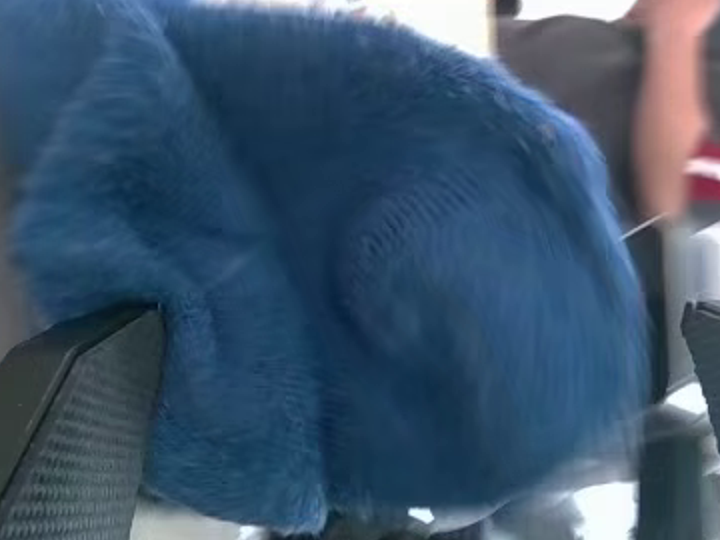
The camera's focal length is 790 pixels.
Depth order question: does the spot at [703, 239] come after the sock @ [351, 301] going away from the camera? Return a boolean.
True
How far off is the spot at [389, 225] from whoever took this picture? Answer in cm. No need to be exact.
It's about 10 centimeters away.
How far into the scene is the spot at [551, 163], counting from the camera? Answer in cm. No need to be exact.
The camera is 10 centimeters from the spot at [551, 163].
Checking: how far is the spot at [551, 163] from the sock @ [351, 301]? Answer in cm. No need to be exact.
I get 3 centimeters.
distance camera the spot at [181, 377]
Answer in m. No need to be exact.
It's roughly 0.11 meters from the lens.
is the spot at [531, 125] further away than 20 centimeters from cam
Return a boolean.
False
